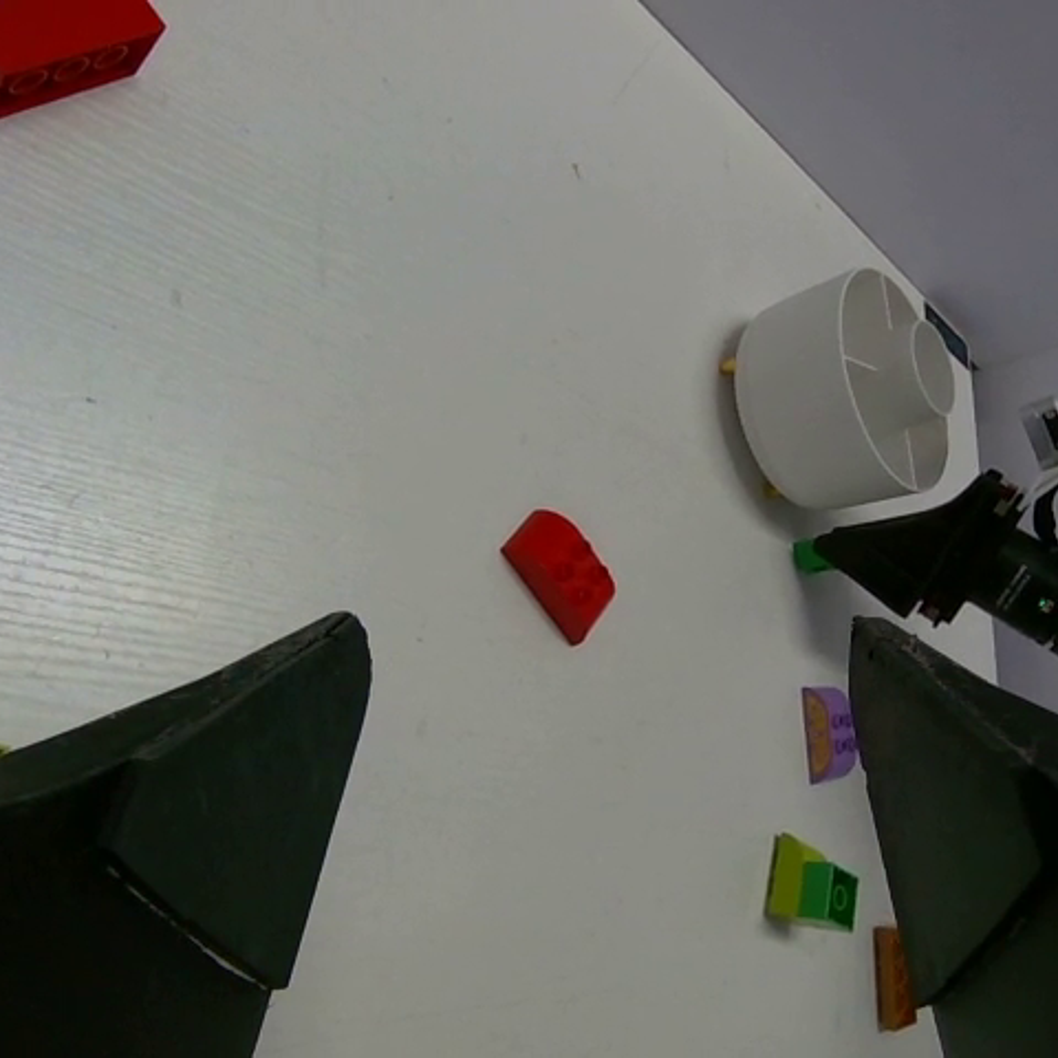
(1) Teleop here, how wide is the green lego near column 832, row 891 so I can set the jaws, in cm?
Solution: 3 cm
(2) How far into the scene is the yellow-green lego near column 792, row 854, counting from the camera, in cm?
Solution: 52 cm
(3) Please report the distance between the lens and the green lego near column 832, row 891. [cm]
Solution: 50 cm
